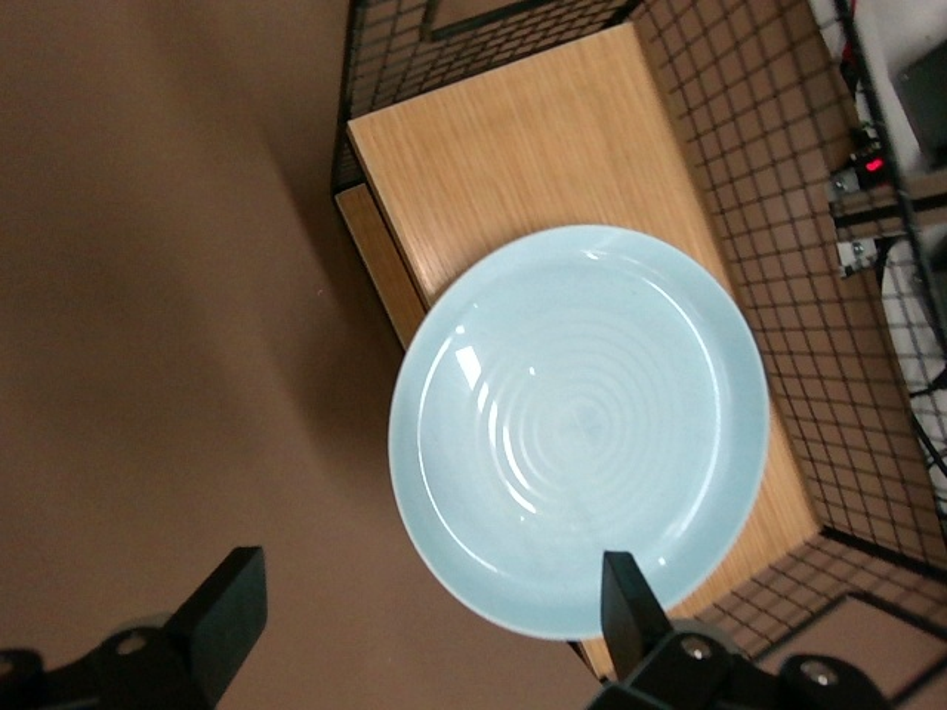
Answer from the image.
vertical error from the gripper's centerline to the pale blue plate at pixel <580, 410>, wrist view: 2.5 centimetres up.
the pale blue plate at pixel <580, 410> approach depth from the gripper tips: 9.6 centimetres.
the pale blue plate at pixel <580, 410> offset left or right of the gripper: 5.8 centimetres to the right.
